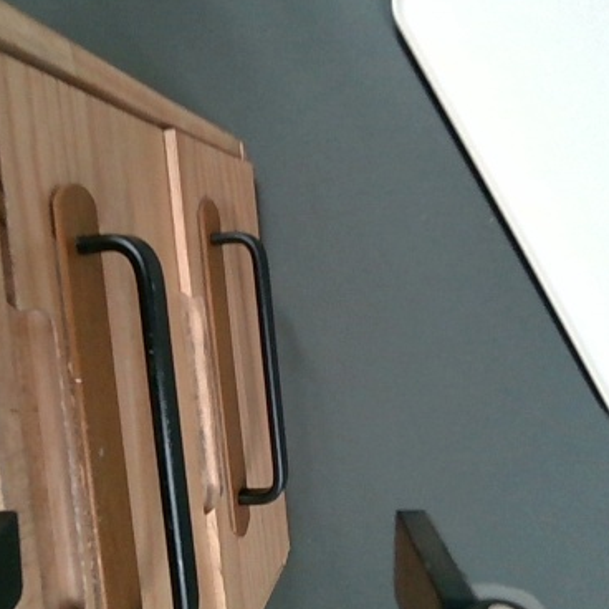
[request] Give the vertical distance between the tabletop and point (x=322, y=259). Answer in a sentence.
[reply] Its height is 0.0cm.
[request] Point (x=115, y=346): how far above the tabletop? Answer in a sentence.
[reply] It's 26.0cm up.
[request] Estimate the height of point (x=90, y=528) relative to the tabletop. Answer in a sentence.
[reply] Its height is 29.4cm.
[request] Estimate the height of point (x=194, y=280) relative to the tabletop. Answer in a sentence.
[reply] Its height is 15.5cm.
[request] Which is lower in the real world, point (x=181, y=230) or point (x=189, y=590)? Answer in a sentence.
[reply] It's point (x=181, y=230).
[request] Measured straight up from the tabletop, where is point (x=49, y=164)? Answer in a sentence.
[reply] It's 28.5cm up.
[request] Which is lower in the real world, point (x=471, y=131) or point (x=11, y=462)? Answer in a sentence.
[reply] It's point (x=471, y=131).
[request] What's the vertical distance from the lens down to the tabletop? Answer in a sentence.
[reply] It's 50.1cm up.
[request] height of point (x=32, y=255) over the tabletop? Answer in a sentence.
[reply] Its height is 30.3cm.
